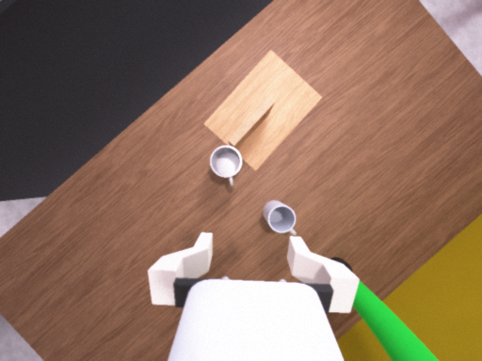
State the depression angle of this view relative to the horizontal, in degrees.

89 degrees

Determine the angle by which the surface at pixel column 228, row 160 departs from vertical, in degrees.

90 degrees

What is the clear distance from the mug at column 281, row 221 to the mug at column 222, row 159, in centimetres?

11 cm

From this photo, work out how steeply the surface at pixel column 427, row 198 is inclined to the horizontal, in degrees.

0 degrees

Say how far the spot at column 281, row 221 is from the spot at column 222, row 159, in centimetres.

26 cm

